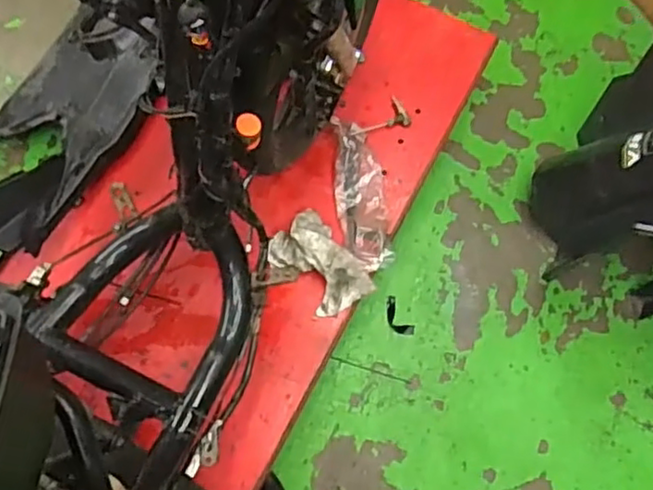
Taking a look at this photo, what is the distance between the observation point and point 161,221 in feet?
3.202

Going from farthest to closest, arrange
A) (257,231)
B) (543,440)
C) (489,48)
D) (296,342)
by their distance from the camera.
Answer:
(489,48) > (543,440) > (296,342) > (257,231)

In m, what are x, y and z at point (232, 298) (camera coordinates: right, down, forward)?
(-0.135, 0.076, 0.958)

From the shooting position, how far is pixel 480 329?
1.342 metres

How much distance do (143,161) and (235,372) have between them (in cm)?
52.7

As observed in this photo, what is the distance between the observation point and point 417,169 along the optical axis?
1295mm

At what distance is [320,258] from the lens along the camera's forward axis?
116.0 centimetres

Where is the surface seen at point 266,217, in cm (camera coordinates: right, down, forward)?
(-11.2, -5.1, 124.5)

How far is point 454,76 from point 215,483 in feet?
2.984

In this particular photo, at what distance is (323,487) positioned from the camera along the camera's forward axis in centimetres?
122.9

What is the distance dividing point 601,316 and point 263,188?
0.734 metres

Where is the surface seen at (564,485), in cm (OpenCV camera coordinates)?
(44.7, 45.2, 124.8)

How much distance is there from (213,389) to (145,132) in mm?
583

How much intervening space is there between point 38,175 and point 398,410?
0.781m

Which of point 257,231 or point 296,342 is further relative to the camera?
point 296,342

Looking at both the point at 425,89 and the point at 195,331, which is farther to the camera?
the point at 425,89

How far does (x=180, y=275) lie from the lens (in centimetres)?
121.7

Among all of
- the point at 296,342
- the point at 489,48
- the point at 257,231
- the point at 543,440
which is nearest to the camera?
the point at 257,231

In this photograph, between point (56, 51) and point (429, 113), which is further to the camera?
point (56, 51)

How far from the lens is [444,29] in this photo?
1.403 metres

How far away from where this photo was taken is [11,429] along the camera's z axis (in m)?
0.538

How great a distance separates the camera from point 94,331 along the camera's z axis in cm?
99.0

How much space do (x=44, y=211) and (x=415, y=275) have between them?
716mm
